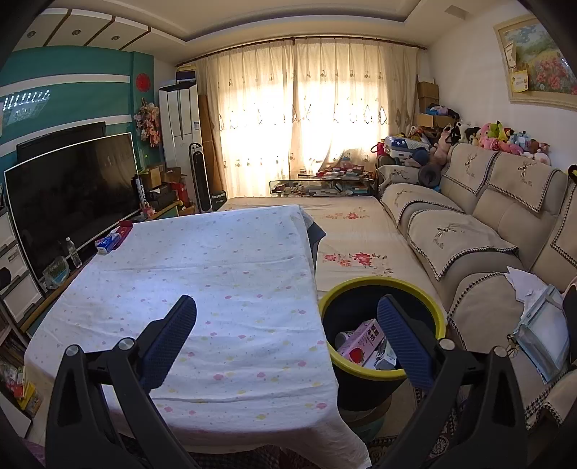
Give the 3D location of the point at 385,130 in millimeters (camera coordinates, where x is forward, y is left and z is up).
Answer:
(2438, -1276, 1372)

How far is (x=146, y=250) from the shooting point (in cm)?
49.1

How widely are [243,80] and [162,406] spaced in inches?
125.85

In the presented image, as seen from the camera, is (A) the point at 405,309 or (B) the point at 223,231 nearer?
(A) the point at 405,309

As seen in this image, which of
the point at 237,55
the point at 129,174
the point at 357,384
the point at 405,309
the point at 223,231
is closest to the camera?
the point at 357,384

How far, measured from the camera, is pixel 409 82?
2008 mm

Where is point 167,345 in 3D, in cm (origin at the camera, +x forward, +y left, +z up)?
(7.4, 4.9, -4.5)

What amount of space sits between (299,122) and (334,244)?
188.0 centimetres

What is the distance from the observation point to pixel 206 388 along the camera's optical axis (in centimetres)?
19.5

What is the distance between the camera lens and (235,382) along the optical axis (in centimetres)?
20.5

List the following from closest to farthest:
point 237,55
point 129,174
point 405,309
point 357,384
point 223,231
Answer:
point 357,384 < point 405,309 < point 223,231 < point 129,174 < point 237,55

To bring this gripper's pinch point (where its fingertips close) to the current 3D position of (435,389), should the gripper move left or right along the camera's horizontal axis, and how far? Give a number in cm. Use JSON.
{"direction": "right", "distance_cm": 4.2}

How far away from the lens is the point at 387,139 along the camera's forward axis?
2.15 m

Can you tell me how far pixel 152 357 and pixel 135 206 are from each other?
7.920 feet

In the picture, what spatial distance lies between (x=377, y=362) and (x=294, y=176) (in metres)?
2.78

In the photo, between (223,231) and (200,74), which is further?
(200,74)

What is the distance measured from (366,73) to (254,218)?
108.21 inches

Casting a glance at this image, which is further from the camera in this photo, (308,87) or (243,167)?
(243,167)

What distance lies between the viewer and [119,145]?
1.56 metres

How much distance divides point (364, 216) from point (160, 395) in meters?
1.98

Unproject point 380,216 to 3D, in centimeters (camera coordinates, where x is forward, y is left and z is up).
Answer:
(191.5, -86.1, 18.2)

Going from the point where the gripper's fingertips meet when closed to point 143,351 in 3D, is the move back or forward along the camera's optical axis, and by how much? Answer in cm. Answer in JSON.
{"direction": "back", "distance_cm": 6.8}

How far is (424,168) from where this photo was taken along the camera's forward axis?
5.838 feet

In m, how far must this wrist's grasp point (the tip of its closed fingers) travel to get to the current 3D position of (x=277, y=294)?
0.22

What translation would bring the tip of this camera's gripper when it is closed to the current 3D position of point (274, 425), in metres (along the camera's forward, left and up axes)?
(0.029, 0.013, -0.149)

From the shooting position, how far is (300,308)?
1.014 ft

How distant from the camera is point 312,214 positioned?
207.0 centimetres
